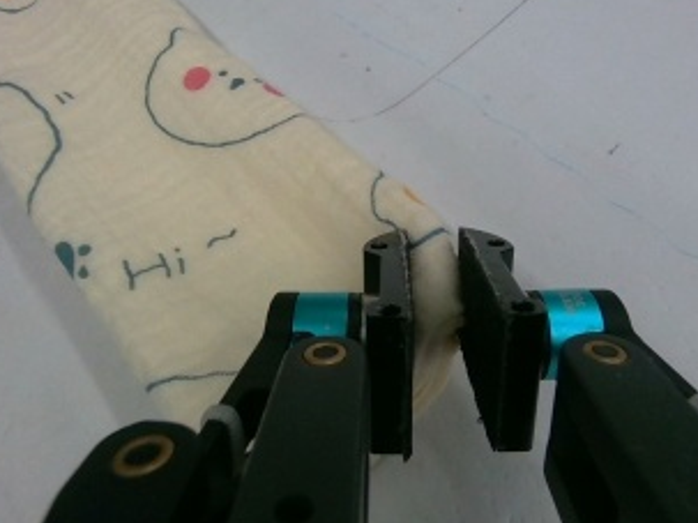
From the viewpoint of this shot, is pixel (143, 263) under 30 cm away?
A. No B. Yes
B

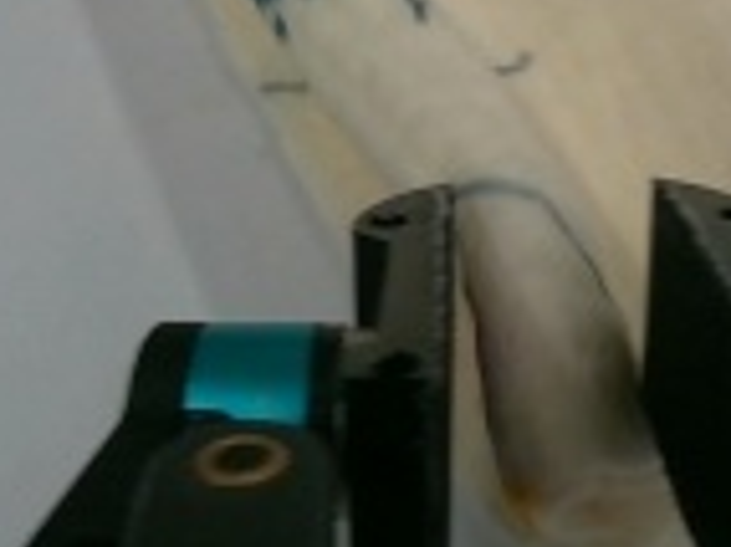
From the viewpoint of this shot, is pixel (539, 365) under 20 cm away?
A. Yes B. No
A

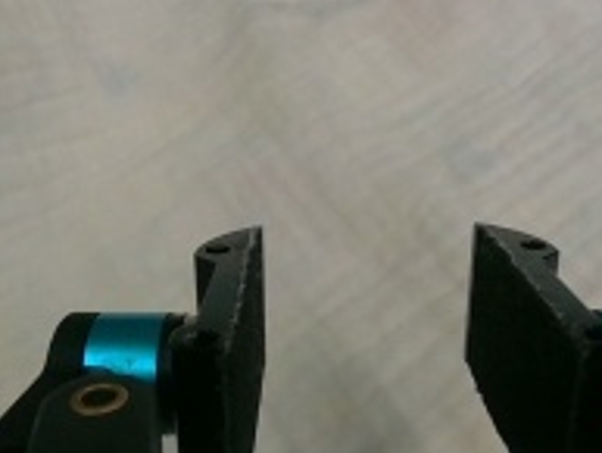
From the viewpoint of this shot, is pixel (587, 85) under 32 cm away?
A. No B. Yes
B

